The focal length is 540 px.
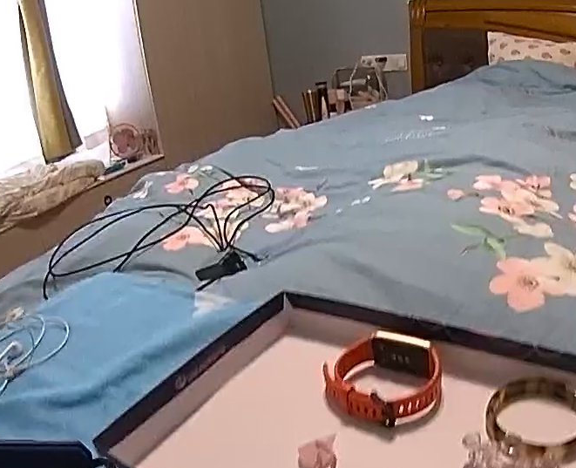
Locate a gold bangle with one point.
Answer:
[538,420]

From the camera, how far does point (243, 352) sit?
36.9cm

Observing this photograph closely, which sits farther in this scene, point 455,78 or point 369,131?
point 455,78

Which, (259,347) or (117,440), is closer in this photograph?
(117,440)

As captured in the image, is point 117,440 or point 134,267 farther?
point 134,267

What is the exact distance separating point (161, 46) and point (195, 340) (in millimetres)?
2399

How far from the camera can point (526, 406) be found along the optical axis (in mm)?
278

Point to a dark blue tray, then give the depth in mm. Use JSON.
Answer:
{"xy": [198, 363], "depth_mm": 338}

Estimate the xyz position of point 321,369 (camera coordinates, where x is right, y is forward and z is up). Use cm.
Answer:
(2.2, 34.9, -9.1)

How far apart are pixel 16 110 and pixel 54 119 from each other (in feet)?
0.682

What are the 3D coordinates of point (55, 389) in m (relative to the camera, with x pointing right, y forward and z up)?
(-0.185, 0.379, -0.110)

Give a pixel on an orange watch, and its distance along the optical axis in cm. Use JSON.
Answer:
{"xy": [384, 377], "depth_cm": 32.9}

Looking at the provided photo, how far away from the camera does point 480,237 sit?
59.7 cm

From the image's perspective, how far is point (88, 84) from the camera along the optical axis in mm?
2580

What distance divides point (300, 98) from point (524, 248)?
2.572 meters

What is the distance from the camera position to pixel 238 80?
289.9cm

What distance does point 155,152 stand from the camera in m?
2.624

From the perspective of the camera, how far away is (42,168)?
234.3 cm

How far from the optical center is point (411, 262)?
0.582 metres

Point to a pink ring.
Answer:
[318, 455]

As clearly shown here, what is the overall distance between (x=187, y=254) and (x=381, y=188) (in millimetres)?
332
